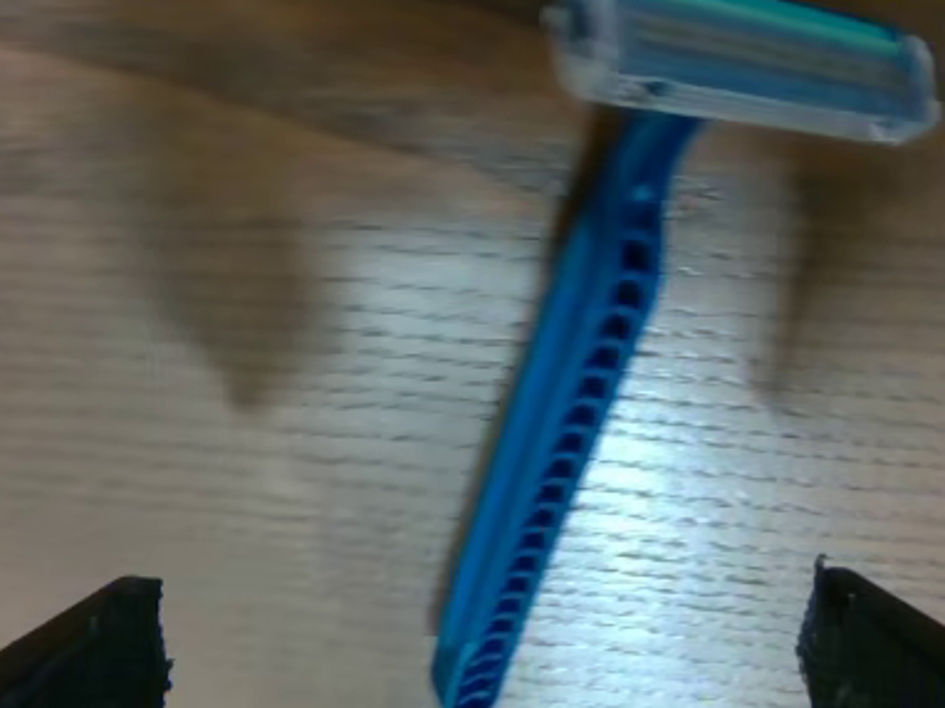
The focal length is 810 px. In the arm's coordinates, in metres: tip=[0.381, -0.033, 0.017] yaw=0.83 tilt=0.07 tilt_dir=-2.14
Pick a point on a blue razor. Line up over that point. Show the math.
Blue razor: at (590, 389)
Spot straight below the gripper: (471, 483)
Offset right in the image ≈ 0.015 m
Offset up in the image ≈ 0.019 m
Image right, in the arm's axes = (cos(yaw), sin(yaw)) = (cos(0.83), sin(0.83)) = (0.675, 0.738)
Image up, in the arm's axes = (-sin(yaw), cos(yaw)) = (-0.738, 0.675)
Move = offset right × image right + offset up × image up = 0.015 × (0.675, 0.738) + 0.019 × (-0.738, 0.675) = (-0.004, 0.024) m
New position = tip + move = (0.381, -0.033) + (-0.004, 0.024) = (0.377, -0.009) m
Length of the move = √((-0.004)² + 0.024²) = 0.024 m
Already lined up (within 0.02 m)? 0.024 ≥ 0.02, so no
